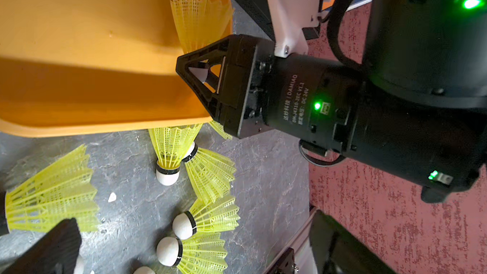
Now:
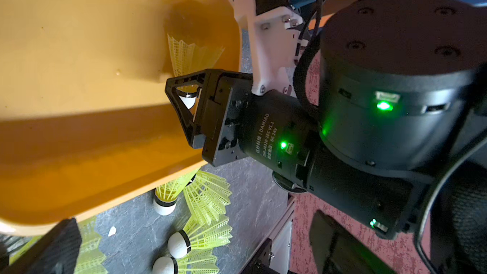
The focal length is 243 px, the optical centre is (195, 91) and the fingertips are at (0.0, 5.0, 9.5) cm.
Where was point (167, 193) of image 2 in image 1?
[168, 159]
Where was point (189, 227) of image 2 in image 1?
[195, 208]
